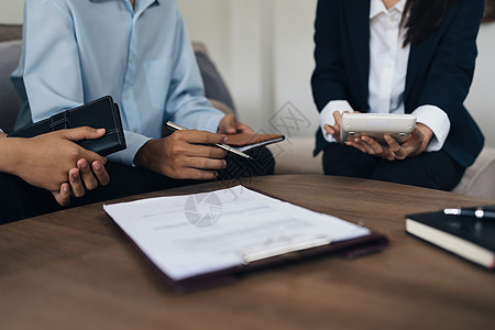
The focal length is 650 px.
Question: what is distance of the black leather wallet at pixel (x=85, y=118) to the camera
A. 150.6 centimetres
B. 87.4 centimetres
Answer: B

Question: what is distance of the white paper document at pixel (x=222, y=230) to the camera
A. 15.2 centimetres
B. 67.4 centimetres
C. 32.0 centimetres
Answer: B

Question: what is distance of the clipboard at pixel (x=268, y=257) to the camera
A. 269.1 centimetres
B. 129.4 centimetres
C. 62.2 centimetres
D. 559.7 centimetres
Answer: C

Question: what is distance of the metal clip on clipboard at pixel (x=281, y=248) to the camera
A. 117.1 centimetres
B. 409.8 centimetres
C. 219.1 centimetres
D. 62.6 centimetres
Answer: D

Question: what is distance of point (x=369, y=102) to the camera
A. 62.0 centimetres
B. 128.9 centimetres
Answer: B

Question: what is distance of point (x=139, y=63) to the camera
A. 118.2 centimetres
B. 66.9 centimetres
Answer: A

